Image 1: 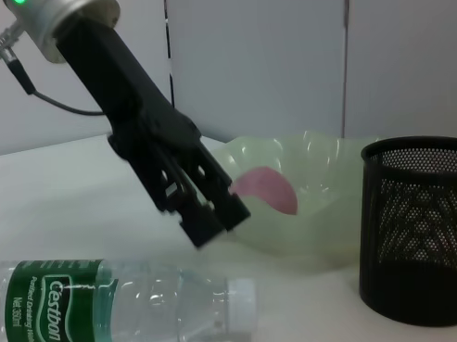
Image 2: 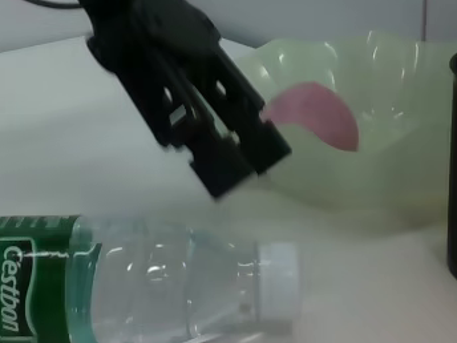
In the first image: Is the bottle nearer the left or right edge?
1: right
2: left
2: left
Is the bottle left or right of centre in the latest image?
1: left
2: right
1: left
